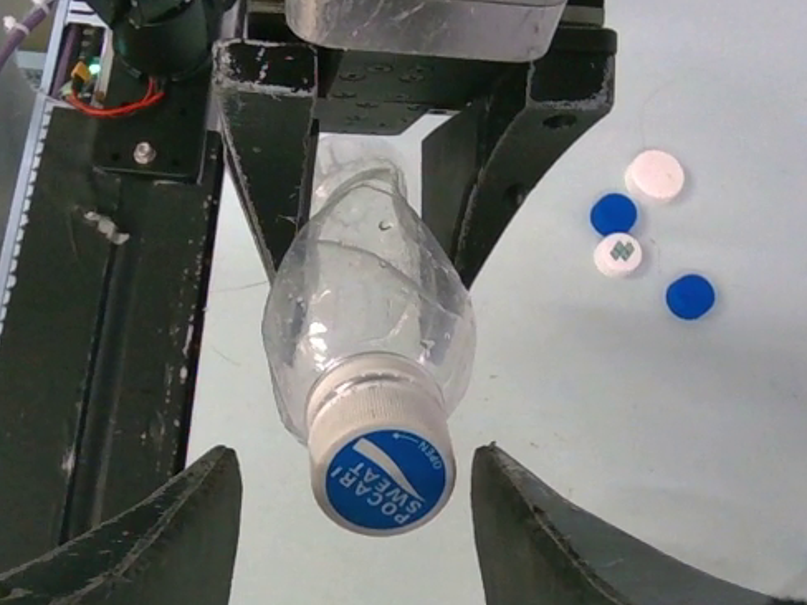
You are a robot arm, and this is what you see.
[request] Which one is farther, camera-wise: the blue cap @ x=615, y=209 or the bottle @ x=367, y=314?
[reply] blue cap
